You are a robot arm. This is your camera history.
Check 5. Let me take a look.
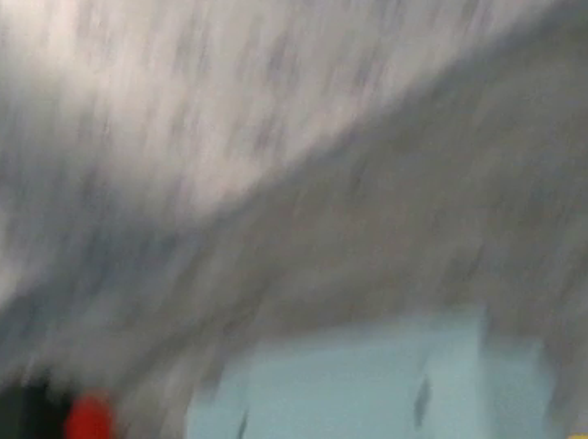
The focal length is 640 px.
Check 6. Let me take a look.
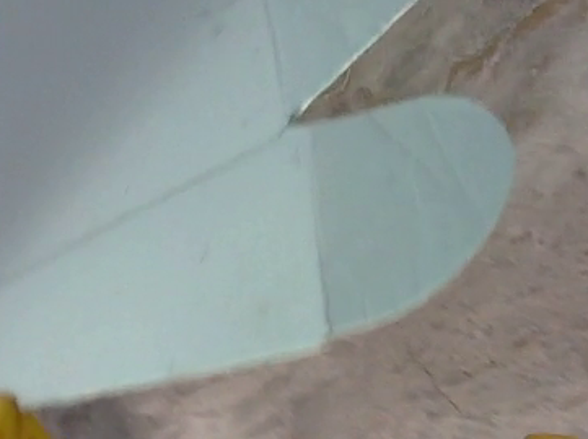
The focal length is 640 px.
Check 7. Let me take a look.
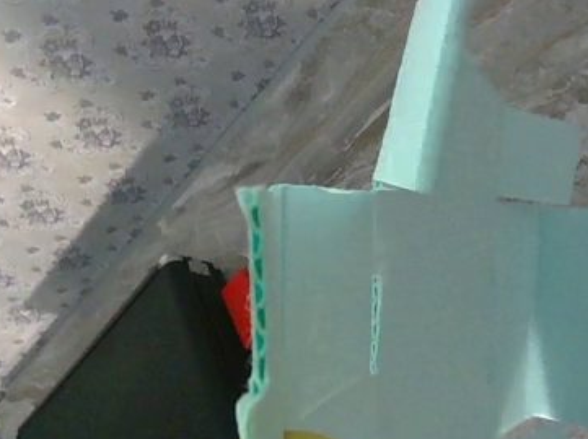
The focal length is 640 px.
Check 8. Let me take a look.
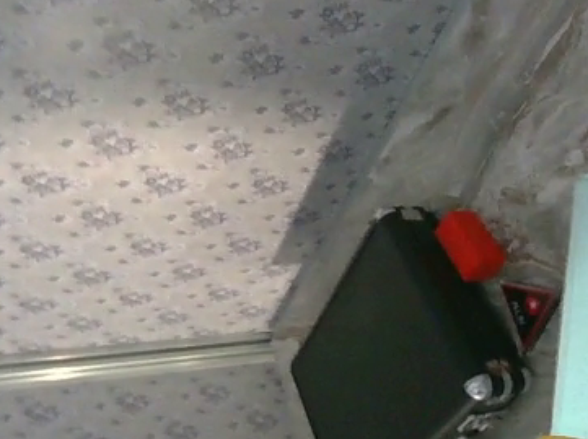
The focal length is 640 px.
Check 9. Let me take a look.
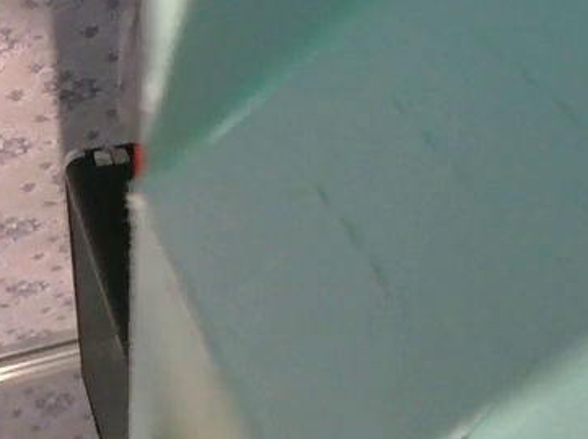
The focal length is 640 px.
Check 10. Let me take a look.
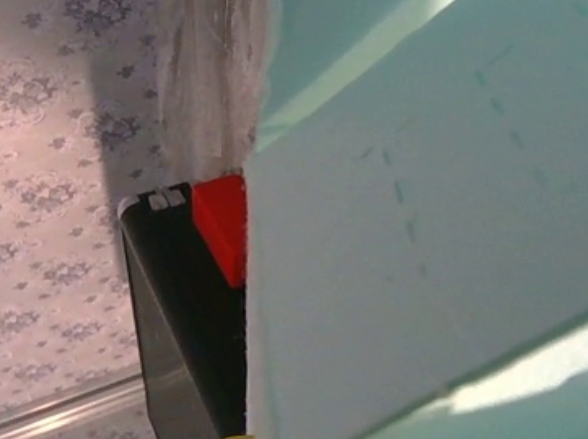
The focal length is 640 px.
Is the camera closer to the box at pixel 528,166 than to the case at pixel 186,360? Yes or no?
yes
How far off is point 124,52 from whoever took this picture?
50.3 centimetres
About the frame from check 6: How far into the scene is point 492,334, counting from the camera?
15.1 centimetres
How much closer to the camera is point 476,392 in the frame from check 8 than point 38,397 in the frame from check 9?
31.7 centimetres
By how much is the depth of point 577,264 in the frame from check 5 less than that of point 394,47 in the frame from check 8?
22.1 centimetres
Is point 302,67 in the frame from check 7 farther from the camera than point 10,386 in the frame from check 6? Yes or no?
yes
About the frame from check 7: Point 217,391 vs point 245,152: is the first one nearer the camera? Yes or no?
yes
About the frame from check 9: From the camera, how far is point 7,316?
77.5 centimetres
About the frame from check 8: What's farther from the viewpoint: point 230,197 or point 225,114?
point 230,197
